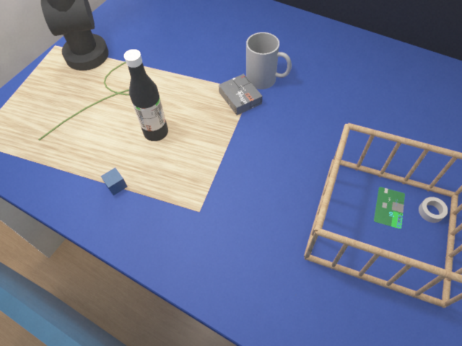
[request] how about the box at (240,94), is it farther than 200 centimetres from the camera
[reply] no
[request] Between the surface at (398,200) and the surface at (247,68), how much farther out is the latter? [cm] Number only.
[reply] 15.3
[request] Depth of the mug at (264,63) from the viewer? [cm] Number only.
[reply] 90.7
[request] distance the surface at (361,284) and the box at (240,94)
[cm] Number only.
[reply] 50.3
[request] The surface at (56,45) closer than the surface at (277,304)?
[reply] no
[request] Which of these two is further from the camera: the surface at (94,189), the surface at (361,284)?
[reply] surface at (94,189)
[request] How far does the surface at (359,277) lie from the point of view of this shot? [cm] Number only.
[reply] 71.0
